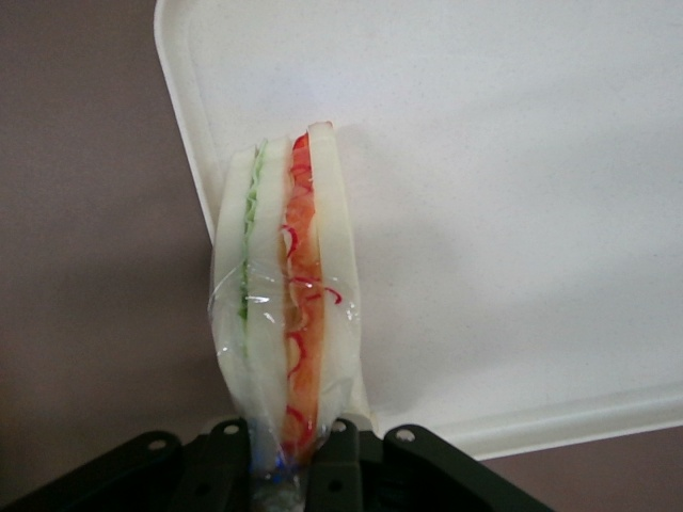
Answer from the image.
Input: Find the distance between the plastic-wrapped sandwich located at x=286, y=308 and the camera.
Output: 131 mm
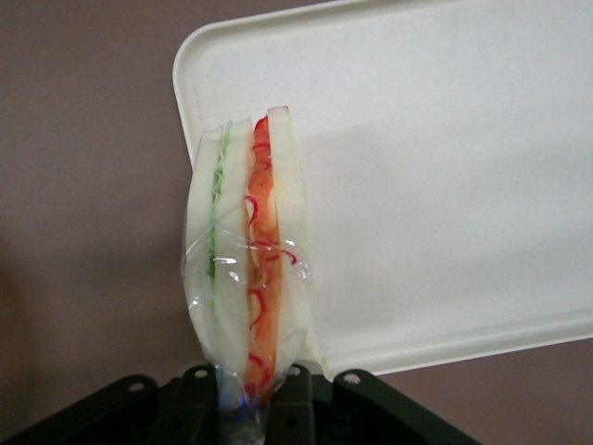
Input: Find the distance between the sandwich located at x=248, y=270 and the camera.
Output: 131 mm
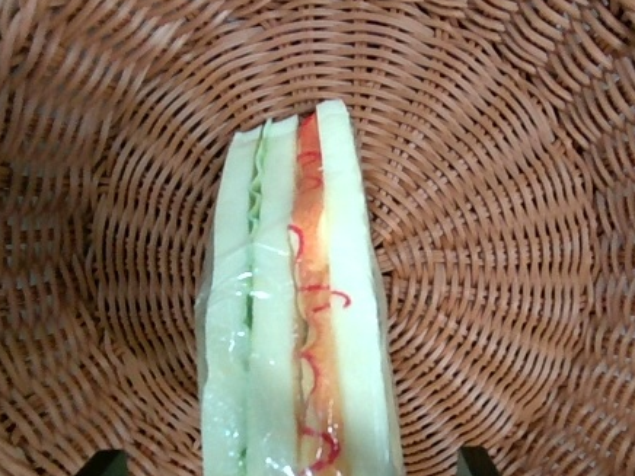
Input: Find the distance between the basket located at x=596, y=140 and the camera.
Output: 216 mm
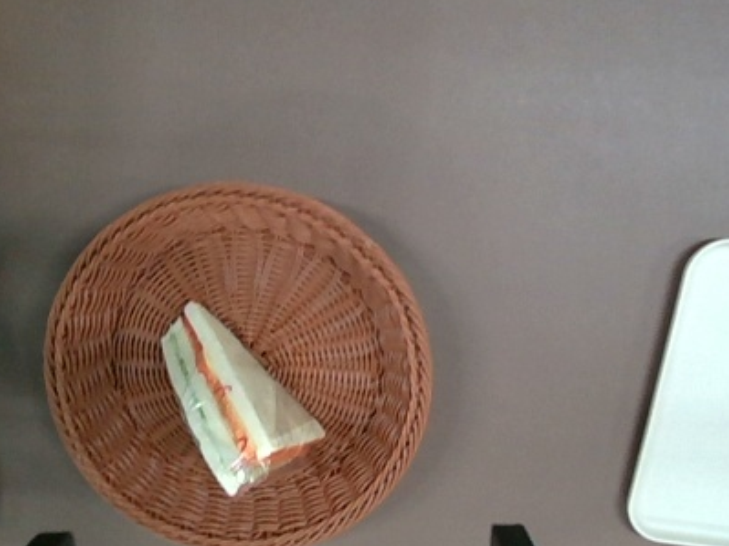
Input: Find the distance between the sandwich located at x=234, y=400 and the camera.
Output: 489 mm
